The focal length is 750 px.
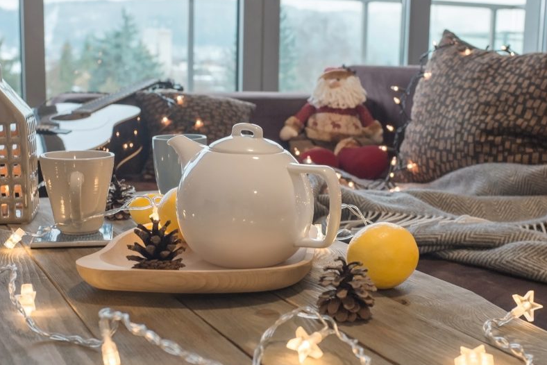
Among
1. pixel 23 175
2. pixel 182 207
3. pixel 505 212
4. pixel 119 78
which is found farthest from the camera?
pixel 119 78

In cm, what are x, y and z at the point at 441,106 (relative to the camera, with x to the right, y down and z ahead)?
(45, -21, 201)

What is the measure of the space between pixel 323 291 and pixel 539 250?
1.92ft

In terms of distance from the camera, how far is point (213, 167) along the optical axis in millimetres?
768

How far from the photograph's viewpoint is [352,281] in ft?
2.34

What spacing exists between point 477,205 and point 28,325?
115cm

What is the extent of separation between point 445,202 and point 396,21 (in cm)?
210

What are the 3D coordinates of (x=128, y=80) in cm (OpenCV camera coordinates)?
(-62, -44, 325)

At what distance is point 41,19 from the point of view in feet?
9.79

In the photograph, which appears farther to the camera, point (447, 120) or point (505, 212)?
point (447, 120)

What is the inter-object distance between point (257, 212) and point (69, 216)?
382 mm

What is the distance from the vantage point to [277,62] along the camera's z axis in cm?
331

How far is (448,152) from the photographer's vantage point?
1957 mm

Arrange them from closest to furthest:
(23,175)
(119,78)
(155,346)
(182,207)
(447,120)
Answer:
(155,346), (182,207), (23,175), (447,120), (119,78)

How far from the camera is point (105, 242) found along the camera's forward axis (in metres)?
1.01

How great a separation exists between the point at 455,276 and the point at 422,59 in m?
1.21

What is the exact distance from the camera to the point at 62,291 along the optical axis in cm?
79

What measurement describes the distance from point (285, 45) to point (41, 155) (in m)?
2.47

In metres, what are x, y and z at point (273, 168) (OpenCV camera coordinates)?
(0.00, -0.01, 0.77)

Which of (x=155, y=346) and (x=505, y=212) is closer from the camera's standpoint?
(x=155, y=346)

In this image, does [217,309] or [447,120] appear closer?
[217,309]

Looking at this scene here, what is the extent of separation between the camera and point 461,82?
1.99m

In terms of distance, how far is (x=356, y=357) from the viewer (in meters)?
0.61
